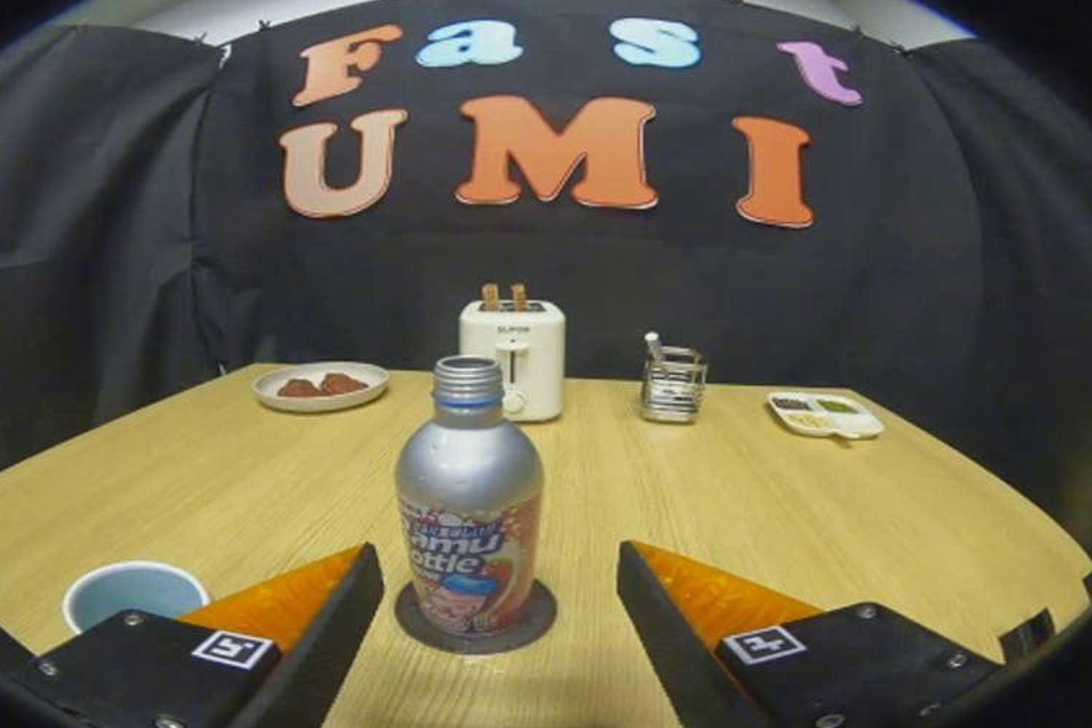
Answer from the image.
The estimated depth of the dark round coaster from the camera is 0.238 m.
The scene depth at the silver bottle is 0.193 m.
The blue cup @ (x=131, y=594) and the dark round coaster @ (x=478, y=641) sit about 0.191 m from each other.
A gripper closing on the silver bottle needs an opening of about 0.063 m.
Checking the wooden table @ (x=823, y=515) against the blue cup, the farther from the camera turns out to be the wooden table.
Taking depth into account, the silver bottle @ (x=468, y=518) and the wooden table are 0.348 m apart.
